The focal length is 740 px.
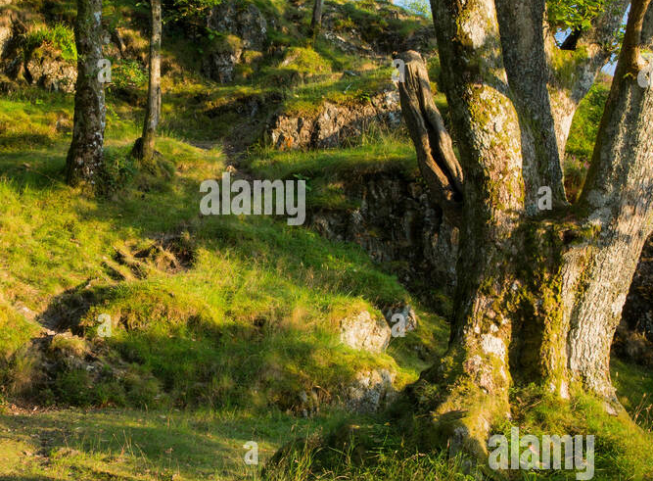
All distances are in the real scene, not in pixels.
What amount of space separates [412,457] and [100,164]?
452 inches

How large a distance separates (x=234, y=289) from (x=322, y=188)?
491 centimetres

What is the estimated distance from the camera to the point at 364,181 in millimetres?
17814

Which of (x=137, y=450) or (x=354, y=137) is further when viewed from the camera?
(x=354, y=137)

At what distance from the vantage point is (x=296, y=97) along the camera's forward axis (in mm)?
20885

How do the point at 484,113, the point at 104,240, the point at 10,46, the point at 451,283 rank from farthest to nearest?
the point at 10,46 → the point at 451,283 → the point at 104,240 → the point at 484,113

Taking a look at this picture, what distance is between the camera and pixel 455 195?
7.66 m

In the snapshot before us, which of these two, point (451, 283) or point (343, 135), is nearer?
point (451, 283)

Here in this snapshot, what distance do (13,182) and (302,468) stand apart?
11.2 m

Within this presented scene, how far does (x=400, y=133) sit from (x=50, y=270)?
413 inches

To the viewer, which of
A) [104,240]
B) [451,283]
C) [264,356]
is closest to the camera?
[264,356]

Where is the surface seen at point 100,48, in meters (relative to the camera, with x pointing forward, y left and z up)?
(15.42, 4.85, 4.11)

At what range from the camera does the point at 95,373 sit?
11.0 m

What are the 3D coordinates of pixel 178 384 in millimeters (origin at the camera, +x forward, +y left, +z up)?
(11440, 2342, -2266)

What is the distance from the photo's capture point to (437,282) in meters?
17.1

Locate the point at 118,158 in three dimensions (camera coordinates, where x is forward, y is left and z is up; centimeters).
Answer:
(1603, 462, 183)

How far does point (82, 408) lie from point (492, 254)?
6.43m

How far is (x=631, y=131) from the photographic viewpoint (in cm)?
734

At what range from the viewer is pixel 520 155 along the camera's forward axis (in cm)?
740

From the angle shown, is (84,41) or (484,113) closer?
(484,113)

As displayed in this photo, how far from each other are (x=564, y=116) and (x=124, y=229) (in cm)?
919

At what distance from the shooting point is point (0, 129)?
17.5 m

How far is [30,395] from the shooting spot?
1049 centimetres
